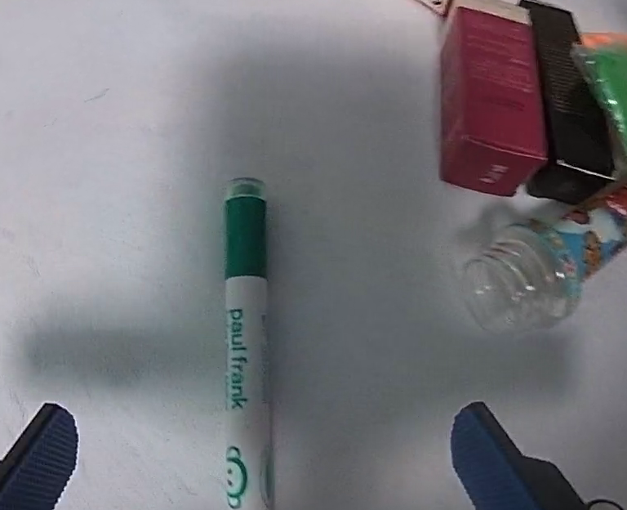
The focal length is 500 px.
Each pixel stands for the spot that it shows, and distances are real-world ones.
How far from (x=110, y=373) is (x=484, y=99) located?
139mm

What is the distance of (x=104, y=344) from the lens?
140 millimetres

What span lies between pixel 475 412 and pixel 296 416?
55 millimetres

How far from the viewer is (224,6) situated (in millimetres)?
186

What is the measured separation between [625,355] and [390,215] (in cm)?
9.8

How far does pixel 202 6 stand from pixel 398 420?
6.73 inches

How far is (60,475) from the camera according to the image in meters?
0.090

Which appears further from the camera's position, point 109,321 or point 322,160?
point 322,160

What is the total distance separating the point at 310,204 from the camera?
15.9 cm

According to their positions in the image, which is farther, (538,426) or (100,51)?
(100,51)

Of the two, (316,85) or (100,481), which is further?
(316,85)

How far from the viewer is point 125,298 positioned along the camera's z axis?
0.145 m

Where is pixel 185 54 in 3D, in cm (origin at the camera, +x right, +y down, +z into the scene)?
(-4.7, -7.7, 17.6)

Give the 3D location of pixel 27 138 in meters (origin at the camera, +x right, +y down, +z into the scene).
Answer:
(-0.105, -0.045, 0.161)

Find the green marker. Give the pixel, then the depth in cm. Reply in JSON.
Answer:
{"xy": [247, 368], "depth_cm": 13.7}

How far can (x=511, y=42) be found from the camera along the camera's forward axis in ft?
0.498

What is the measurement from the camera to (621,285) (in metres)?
0.158

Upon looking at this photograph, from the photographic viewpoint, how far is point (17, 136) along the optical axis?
0.529 ft
